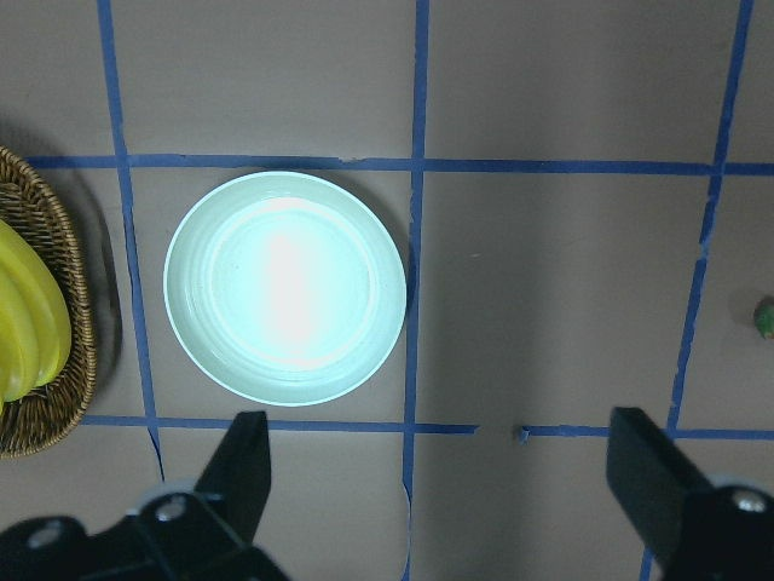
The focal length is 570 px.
fingertips to the pale mint plate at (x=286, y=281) along approach axis:
31.4 cm
